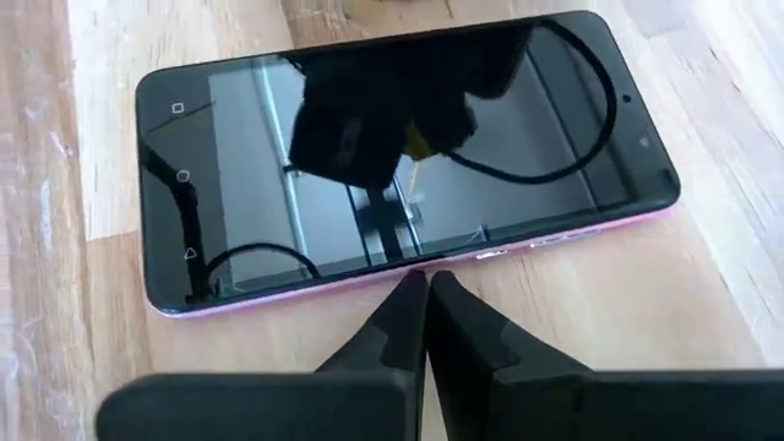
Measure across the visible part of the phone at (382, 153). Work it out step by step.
True size ~ 16.6 cm
Endpoints: (141, 200), (643, 103)
Apparent size = sqrt((643 - 141)**2 + (200 - 103)**2) = 511 px
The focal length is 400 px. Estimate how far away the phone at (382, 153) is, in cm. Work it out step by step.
Depth = focal length * true size / apparent size = 400 * 16.6 / 511 = 13.0 cm
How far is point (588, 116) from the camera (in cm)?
13.2
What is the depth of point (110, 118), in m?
0.129
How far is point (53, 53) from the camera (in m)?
0.135
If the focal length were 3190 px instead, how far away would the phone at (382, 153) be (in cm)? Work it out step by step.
Depth = focal length * true size / apparent size = 3190 * 16.6 / 511 = 103.6 cm
